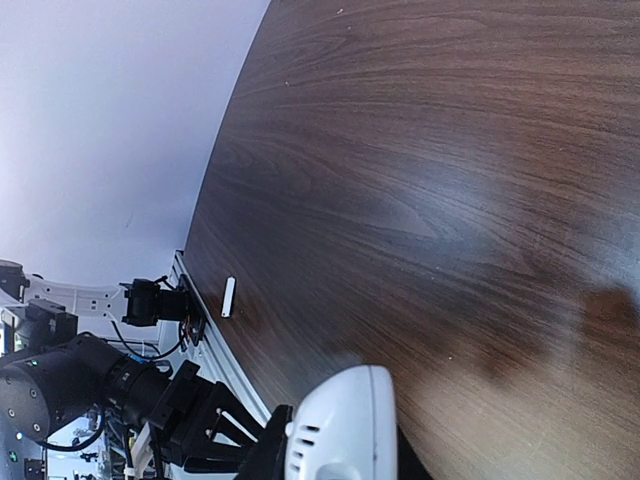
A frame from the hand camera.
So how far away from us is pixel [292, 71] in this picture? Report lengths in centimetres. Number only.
48.5

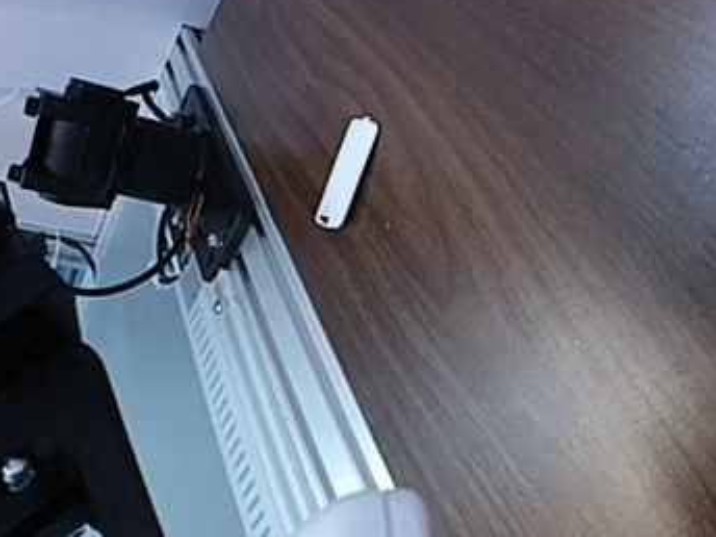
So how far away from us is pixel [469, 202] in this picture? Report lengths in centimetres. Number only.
30.5

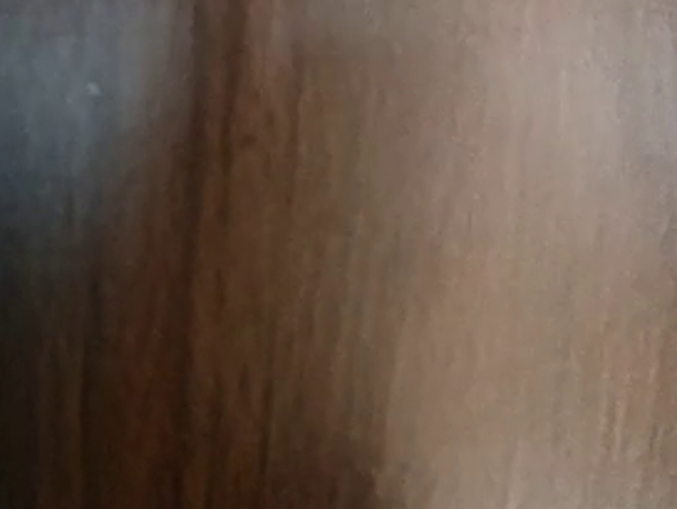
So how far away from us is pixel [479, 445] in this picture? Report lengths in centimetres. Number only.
8.0

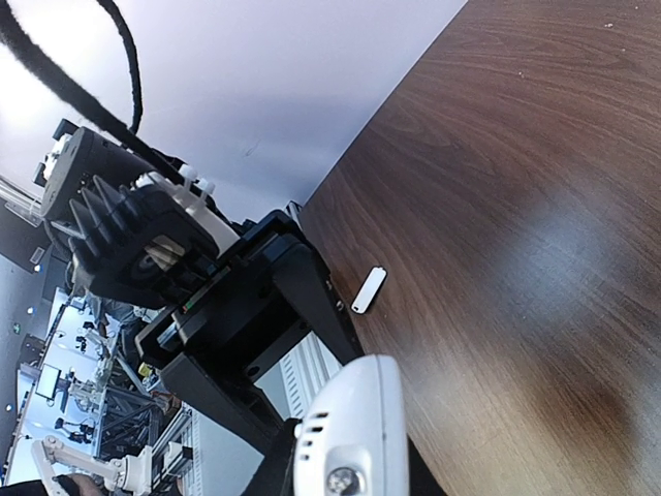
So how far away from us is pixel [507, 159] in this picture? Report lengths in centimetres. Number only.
34.5

